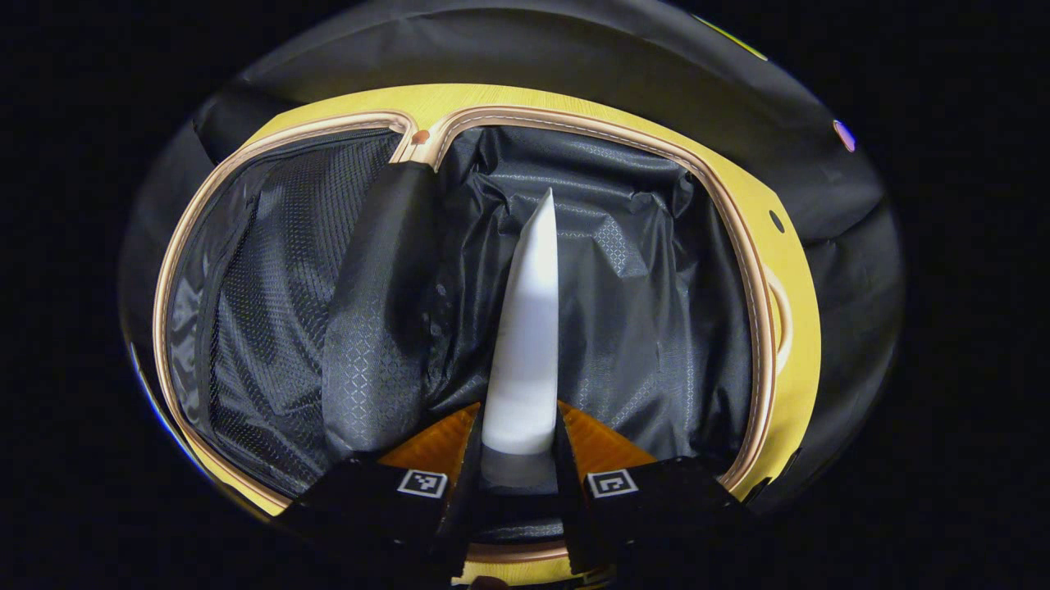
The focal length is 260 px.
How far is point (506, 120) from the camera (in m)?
0.14
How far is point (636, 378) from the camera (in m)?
0.16
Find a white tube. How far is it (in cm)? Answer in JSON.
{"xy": [522, 378], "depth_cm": 12.3}
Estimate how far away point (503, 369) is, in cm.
12.9
